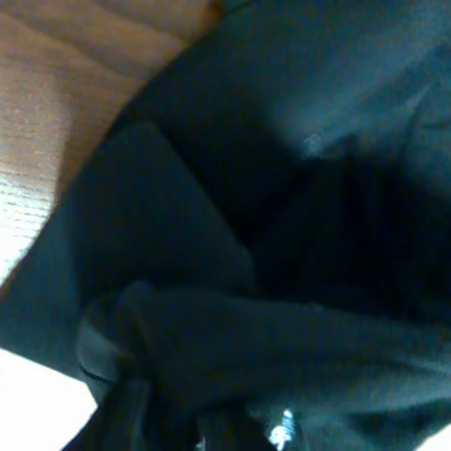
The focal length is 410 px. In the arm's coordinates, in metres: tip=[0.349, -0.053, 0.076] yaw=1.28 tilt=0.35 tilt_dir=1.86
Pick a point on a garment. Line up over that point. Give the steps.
Garment: at (292, 264)
Spot straight below the gripper: (110, 262)
Offset right in the image ≈ 0.087 m
Offset up in the image ≈ -0.011 m
Image right, in the arm's axes = (cos(yaw), sin(yaw)) = (cos(1.28), sin(1.28)) = (0.287, 0.958)
Image up, in the arm's axes = (-sin(yaw), cos(yaw)) = (-0.958, 0.287)
Move = offset right · image right + offset up · image up = 0.087 · (0.287, 0.958) + (-0.011) · (-0.958, 0.287) = (0.036, 0.080) m
Target = tip + move = (0.349, -0.053) + (0.036, 0.080) = (0.385, 0.027) m
Distance to move = √(0.036² + 0.080²) = 0.088 m
Lined up before moving (within 0.02 m)? 0.088 ≥ 0.02, so no
